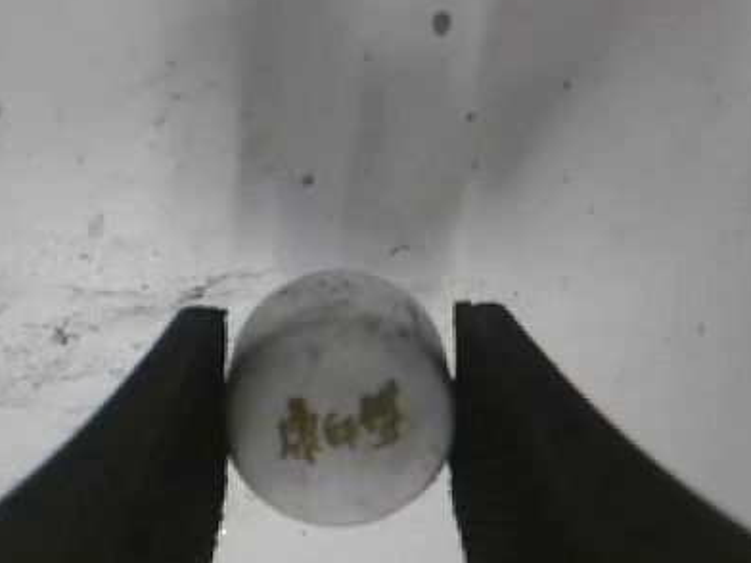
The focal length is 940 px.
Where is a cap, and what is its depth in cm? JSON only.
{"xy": [340, 397], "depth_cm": 11.0}
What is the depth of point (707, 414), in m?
0.15
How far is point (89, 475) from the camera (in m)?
0.08
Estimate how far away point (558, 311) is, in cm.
14.6
